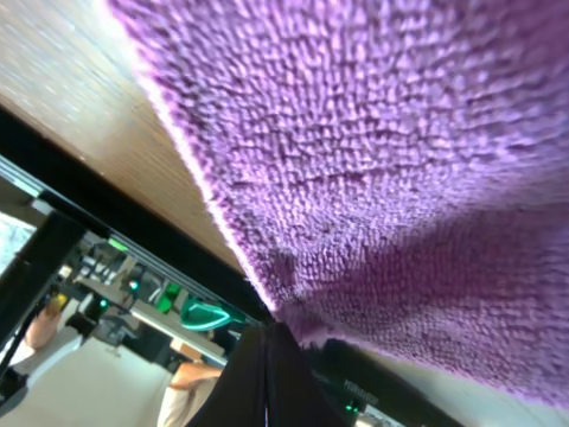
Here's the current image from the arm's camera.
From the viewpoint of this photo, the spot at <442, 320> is 134 mm away.
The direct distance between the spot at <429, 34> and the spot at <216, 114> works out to 53 mm.
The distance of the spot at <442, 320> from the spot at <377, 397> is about 218 mm.
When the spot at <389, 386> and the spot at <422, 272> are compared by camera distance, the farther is the spot at <389, 386>.
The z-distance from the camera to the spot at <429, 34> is 74 mm.
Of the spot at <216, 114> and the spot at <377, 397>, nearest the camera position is the spot at <216, 114>.
